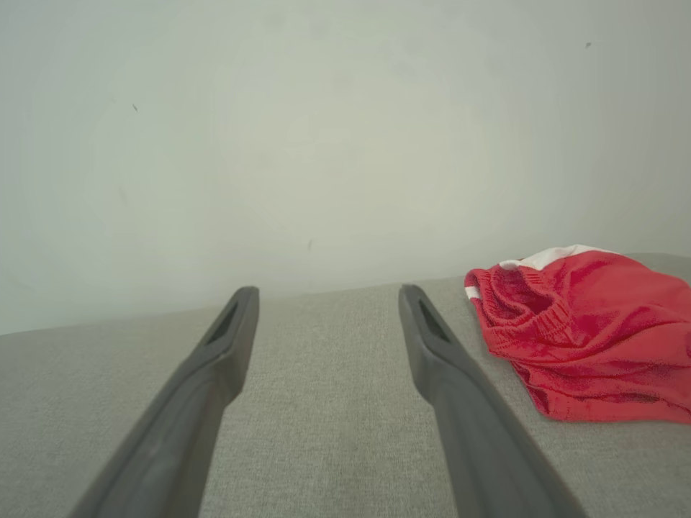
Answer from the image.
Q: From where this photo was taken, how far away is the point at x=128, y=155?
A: Roughly 0.496 metres from the viewpoint.
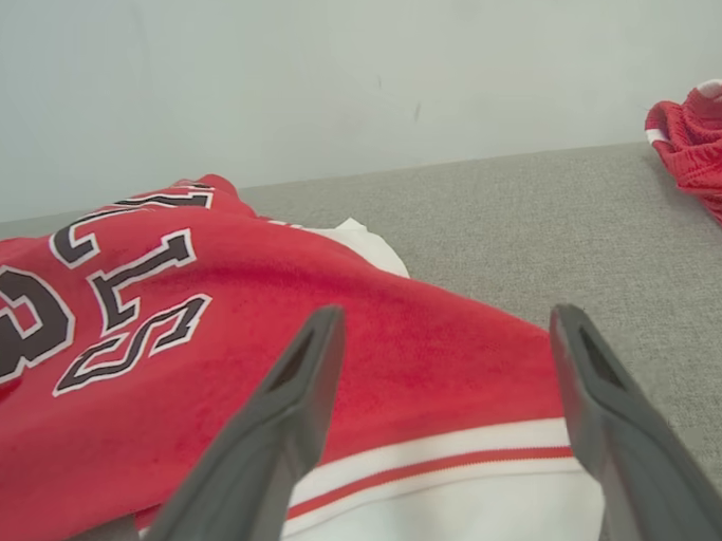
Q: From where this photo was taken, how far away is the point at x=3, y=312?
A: Roughly 0.232 metres from the viewpoint.
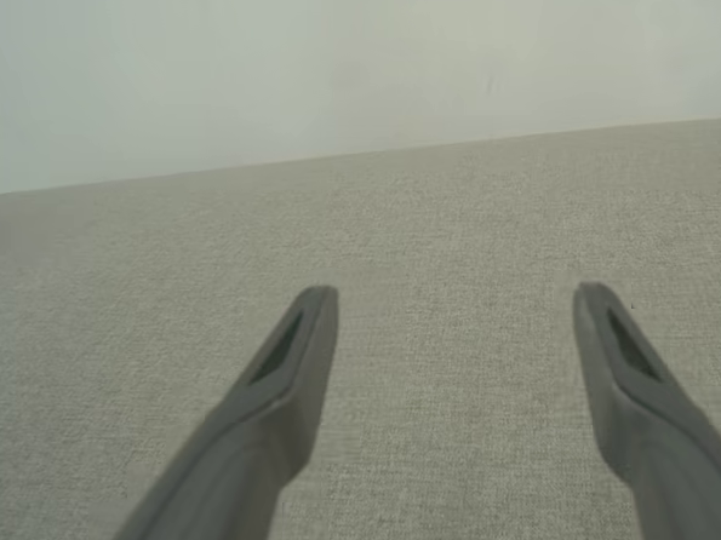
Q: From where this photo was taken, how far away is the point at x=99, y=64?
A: Roughly 0.687 metres from the viewpoint.
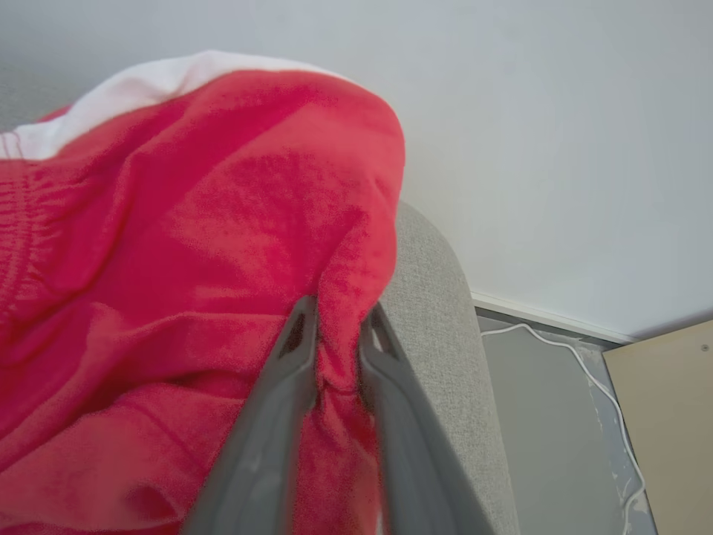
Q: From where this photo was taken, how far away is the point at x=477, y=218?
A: Roughly 0.486 metres from the viewpoint.
